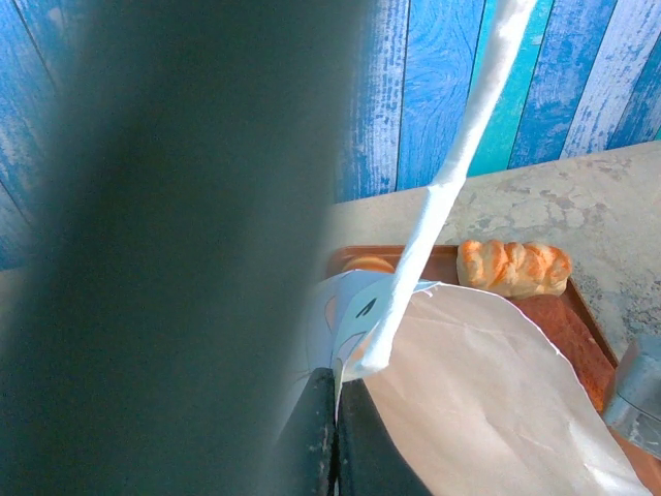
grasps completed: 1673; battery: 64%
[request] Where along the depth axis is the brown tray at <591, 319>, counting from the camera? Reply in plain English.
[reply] 394 millimetres.
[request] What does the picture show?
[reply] A gripper's dark fingertips are at a sheet of paper and a long white stick, over a brown tray with a bread-like item, on a mottled surface in front of painted wooden boards.
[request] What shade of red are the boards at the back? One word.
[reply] Blue
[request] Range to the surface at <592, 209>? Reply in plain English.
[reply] About 541 millimetres.
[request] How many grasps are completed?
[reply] 1673 grasps
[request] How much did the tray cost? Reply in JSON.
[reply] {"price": null, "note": "can't tell from the photo"}
